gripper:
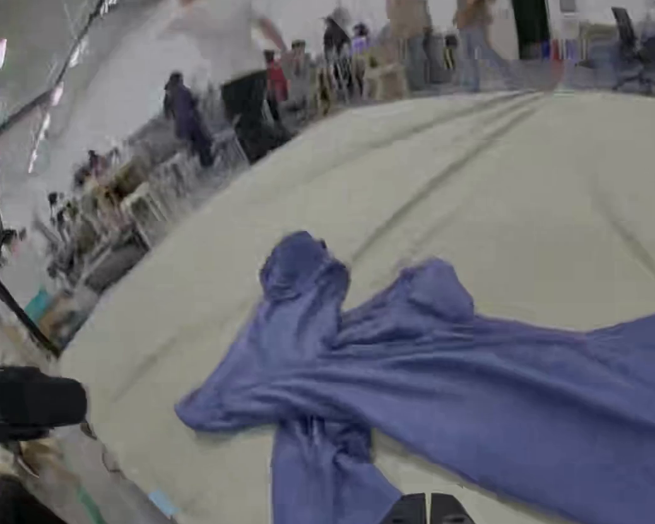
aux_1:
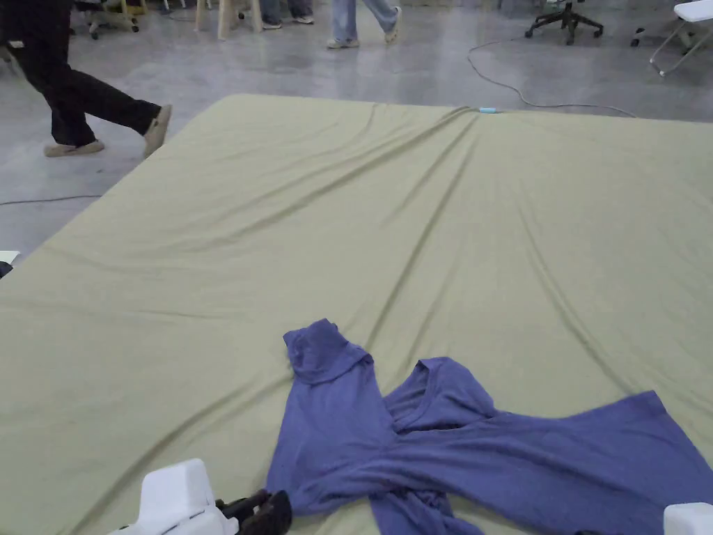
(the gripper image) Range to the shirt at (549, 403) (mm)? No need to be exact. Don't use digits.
Two hundred twenty-one millimetres
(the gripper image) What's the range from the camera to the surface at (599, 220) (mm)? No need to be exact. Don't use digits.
Three hundred ninety-two millimetres
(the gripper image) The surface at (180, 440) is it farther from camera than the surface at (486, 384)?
Yes
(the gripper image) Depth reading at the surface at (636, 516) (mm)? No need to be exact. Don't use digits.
One hundred twenty-three millimetres
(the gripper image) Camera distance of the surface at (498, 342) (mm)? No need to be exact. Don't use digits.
Two hundred ninety millimetres
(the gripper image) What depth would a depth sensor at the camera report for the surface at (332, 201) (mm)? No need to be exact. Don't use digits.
Seven hundred twenty-five millimetres
